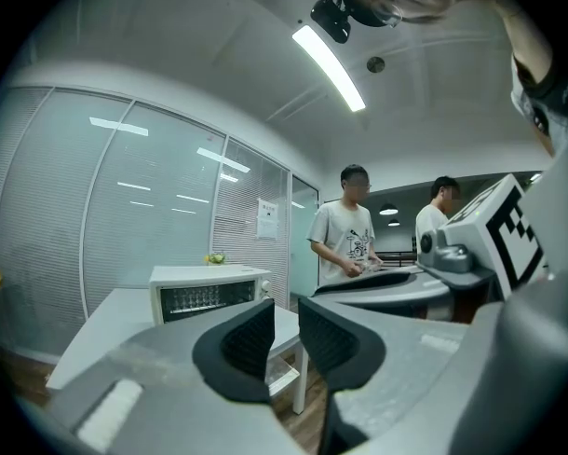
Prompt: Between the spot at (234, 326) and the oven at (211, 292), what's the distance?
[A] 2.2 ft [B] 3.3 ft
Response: [A]

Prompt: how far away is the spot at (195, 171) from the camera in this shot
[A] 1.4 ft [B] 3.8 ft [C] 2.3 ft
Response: [B]

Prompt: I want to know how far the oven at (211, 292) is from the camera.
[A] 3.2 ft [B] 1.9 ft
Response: [B]

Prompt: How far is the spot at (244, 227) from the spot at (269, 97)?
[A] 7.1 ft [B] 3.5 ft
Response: [A]

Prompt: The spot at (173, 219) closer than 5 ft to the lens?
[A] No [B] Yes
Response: [B]

